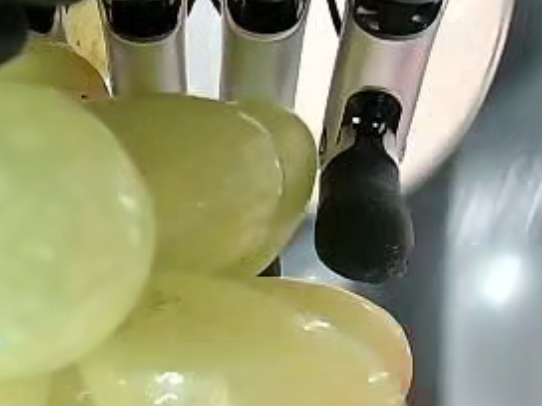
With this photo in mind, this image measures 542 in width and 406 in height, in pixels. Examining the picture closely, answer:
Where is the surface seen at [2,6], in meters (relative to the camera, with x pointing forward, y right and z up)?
(0.062, -0.026, 0.018)

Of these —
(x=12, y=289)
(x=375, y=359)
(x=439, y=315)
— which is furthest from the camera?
(x=439, y=315)

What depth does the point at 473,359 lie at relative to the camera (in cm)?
38.6

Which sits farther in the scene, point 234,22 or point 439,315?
point 439,315

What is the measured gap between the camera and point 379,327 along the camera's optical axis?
0.083m

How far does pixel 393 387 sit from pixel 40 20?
6.8cm

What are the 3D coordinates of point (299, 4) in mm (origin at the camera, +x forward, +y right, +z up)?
(145, 6, 41)

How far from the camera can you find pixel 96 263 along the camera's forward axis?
0.059m

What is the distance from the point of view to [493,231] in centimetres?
38.2

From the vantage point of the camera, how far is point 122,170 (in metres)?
0.062

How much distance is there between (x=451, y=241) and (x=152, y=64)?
30.0cm

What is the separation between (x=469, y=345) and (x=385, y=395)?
13.23 inches

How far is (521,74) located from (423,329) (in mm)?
155

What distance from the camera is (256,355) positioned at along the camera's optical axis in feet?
0.223

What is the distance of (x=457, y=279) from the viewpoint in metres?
0.394

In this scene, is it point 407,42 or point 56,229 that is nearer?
point 56,229

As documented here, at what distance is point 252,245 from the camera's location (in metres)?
0.091

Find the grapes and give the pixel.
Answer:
(94, 377)
